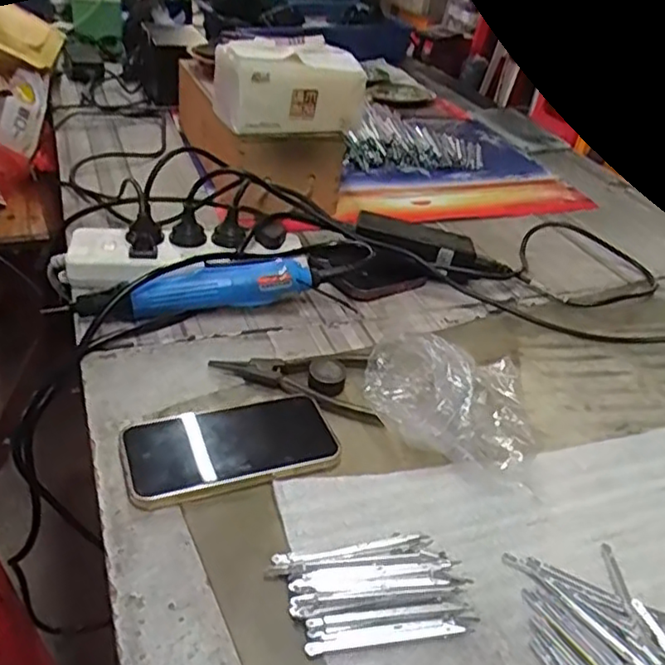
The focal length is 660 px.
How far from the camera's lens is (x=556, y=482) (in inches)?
18.88

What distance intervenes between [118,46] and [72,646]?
916 mm

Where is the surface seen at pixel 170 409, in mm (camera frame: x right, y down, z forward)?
(-121, 57, 494)

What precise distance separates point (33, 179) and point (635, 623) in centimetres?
78.9

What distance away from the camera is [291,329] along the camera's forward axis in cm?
59.7

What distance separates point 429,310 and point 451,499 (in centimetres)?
23.3

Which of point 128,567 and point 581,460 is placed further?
point 581,460

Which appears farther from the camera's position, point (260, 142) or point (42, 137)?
point (42, 137)

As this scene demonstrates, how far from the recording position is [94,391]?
1.655 ft

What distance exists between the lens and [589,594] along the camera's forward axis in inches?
15.92

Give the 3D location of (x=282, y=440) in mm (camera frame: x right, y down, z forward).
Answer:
(-36, 77, 470)

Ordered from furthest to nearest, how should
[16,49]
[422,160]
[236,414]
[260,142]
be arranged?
[422,160]
[16,49]
[260,142]
[236,414]

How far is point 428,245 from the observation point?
0.663 m

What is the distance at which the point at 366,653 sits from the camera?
362 millimetres

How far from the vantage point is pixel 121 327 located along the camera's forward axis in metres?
0.555

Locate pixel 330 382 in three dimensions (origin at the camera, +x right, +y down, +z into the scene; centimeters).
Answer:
(-0.2, 4.0, 53.4)

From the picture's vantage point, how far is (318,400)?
0.514m

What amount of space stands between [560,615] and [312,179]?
0.515m

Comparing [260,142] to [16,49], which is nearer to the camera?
[260,142]

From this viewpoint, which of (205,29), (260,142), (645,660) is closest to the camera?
(645,660)

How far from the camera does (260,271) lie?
580 mm

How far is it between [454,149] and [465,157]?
1.8 cm

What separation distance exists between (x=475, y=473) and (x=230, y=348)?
0.223 m
